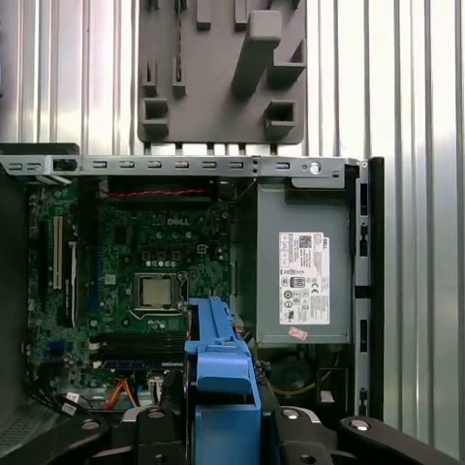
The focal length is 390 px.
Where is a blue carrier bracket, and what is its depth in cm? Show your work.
Location: (228, 426)
Edges: (197, 384), (255, 379)
Apparent size = √((255 − 197)² + (384 − 379)²) = 58 px
Real size ≈ 2.0 cm
Depth = focal length × real size ÷ apparent size = 390 × 2.0 ÷ 58 = 13.4 cm
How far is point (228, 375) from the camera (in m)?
0.13
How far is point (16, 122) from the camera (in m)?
0.48
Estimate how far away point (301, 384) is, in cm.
46.6
